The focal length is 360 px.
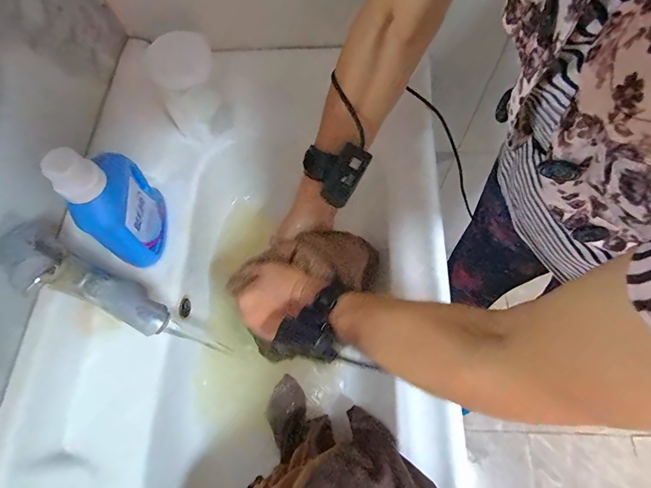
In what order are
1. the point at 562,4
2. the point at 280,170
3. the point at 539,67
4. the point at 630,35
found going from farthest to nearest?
the point at 280,170, the point at 539,67, the point at 562,4, the point at 630,35

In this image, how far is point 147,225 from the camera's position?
451 millimetres

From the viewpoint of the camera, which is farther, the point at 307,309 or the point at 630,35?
the point at 307,309

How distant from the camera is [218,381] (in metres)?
0.511

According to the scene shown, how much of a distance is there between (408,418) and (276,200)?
406mm

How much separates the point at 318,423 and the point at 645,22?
47.5 cm

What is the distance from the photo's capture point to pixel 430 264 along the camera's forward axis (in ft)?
1.489

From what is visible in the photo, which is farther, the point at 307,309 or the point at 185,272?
the point at 185,272

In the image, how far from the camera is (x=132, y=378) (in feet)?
1.527

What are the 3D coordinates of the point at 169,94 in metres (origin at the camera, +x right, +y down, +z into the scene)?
(-0.223, -0.213, 0.515)

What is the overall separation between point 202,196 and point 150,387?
0.935ft

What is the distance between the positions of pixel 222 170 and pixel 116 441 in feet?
1.301

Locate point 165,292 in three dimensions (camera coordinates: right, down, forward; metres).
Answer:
(-0.215, 0.065, 0.486)

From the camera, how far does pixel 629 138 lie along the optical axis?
5.31 inches

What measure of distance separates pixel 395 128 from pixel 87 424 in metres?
0.548

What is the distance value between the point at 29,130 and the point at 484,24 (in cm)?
63.6

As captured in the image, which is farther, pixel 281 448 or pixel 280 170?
pixel 280 170

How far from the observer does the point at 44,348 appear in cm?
41.2

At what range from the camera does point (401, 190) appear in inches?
19.85

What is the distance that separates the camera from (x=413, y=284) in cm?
45.5

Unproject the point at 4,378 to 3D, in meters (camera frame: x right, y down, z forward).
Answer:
(-0.326, 0.137, 0.367)

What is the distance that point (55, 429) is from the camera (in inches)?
15.79

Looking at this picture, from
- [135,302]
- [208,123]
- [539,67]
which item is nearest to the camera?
[539,67]
